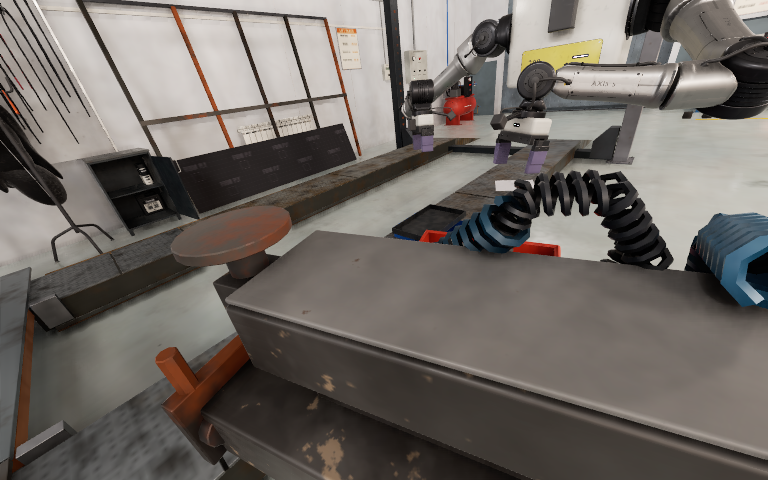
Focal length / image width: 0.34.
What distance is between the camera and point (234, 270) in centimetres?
36.2

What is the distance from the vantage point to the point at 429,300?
0.251 meters

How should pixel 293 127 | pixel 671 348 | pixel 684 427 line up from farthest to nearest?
pixel 293 127 → pixel 671 348 → pixel 684 427

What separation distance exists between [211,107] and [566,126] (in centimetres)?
561.9

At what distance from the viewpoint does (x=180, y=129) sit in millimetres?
3224

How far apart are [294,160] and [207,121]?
42.30 inches

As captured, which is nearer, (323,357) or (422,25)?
(323,357)

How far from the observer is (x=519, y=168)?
8.753 feet

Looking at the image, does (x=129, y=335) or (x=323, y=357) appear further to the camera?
(x=129, y=335)

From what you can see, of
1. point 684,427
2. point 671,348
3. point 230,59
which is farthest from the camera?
point 230,59

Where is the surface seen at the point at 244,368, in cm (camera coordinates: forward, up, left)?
(40.9, -18.6, 20.2)

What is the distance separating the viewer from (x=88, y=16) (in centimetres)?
249.3

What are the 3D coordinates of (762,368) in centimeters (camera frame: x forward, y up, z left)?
(16.6, -7.6, -22.3)

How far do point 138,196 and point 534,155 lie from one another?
12.302 ft

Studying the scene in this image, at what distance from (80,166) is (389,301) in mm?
3899

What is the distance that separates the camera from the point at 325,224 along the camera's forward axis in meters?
2.494

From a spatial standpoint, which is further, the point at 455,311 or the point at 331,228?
the point at 331,228

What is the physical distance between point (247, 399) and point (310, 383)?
0.141m

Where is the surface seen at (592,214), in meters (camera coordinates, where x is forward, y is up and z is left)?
(2.088, 0.188, -1.540)

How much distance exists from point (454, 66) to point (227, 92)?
347.6 cm

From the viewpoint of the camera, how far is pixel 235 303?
0.283 metres

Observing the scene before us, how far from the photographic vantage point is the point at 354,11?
4.523m

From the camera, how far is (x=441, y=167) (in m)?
3.667
